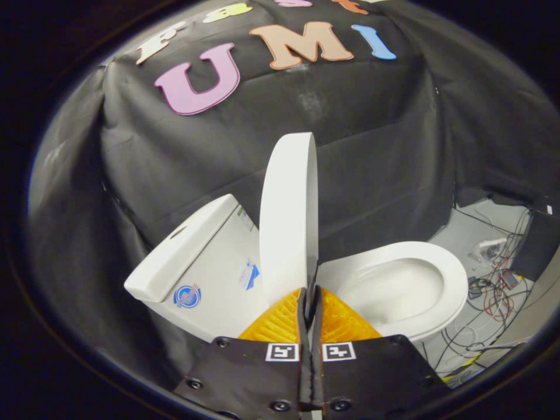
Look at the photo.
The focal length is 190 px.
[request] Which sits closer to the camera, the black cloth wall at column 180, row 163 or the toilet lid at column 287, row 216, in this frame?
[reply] toilet lid
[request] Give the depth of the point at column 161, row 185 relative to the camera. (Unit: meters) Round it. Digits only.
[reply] 0.58
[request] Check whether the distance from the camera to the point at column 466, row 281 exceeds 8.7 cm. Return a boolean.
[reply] True
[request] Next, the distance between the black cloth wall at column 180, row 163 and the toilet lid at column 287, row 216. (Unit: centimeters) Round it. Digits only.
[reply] 59
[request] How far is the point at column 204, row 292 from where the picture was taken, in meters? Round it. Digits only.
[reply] 0.27
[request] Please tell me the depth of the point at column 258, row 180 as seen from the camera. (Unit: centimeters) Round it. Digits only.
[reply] 63
